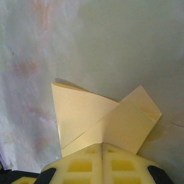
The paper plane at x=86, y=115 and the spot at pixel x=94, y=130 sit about 1.1 centimeters from each other.
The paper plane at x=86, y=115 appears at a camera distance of 9.7 centimeters.
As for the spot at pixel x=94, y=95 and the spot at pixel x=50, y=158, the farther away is the spot at pixel x=50, y=158.
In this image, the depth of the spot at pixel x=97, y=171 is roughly 6.0 centimeters.
